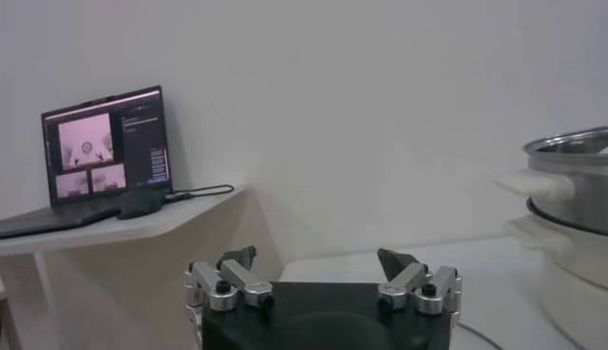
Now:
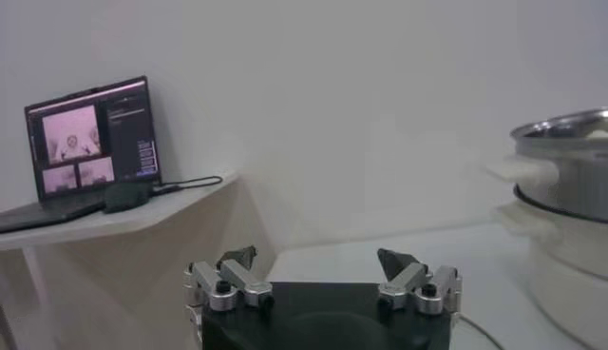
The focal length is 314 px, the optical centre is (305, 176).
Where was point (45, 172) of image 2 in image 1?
[58, 178]
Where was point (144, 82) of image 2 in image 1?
[159, 91]
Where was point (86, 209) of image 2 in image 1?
[100, 215]
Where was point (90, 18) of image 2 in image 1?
[109, 29]
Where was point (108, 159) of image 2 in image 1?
[121, 166]
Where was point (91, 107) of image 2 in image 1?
[106, 115]
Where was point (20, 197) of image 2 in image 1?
[32, 202]
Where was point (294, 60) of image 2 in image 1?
[306, 73]
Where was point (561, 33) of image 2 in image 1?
[571, 51]
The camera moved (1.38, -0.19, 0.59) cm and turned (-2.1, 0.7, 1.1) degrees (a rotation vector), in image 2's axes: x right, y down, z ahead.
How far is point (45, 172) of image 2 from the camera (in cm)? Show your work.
Match in image 1: (58, 178)
Lens distortion: small
Corrected for the turn = (58, 178) rotated by (2.1, -0.7, -1.1) degrees = (52, 171)
Disparity in x = 52 - 45 = 7 px, too small to triangulate
Depth ≈ 79.5 cm
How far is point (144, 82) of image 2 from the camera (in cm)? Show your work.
Match in image 1: (159, 91)
Lens distortion: small
Corrected for the turn = (159, 91) rotated by (2.1, -0.7, -1.1) degrees = (151, 81)
Disparity in x = 151 - 144 = 7 px, too small to triangulate
Depth ≈ 72.3 cm
